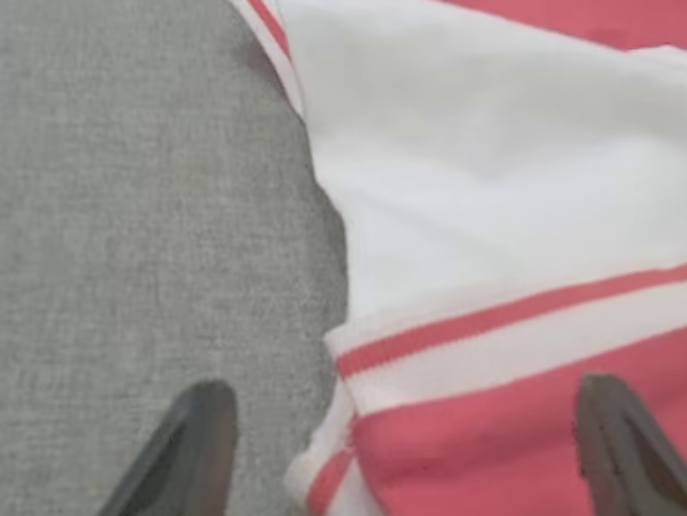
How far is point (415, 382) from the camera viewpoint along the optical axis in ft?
0.406

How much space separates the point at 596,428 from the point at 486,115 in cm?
10.2

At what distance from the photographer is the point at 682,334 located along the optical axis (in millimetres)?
137

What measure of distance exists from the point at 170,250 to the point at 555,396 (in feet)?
0.260

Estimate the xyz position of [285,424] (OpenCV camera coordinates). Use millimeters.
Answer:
(-9, 27, 139)

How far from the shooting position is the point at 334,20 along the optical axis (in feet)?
0.610

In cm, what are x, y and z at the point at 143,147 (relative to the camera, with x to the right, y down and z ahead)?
(-4.2, -2.3, 18.9)

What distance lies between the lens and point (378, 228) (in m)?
0.158

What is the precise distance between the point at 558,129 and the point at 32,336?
11.1cm

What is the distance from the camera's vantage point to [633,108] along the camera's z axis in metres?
0.182

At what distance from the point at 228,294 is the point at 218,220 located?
21 millimetres

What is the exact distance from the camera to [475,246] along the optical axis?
155 millimetres

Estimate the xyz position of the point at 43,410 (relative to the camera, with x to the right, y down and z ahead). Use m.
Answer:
(-0.046, 0.024, 0.135)

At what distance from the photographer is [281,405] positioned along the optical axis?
142 millimetres

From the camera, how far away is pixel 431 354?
12.6 cm

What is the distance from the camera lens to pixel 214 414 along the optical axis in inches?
3.77

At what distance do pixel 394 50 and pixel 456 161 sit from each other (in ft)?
0.087
